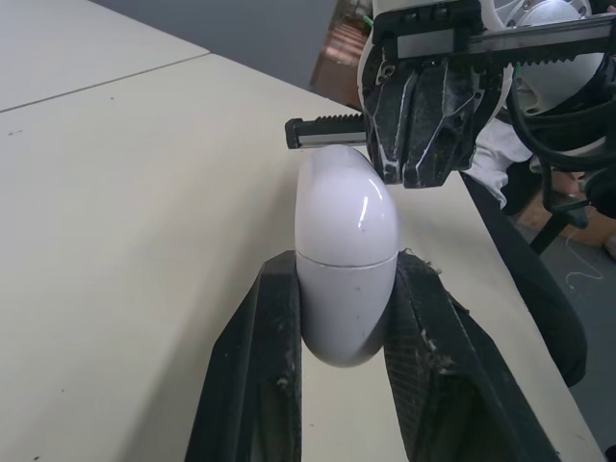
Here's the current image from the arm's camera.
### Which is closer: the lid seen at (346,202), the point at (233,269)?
The closer one is the lid seen at (346,202).

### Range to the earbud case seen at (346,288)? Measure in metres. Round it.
Approximately 0.07 m.

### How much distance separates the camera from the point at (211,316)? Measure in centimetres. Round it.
Estimated at 18 cm.

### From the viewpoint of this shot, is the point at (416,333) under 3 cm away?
no

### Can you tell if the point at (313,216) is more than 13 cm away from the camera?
no

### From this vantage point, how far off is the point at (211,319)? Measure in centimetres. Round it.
Close to 18 cm.

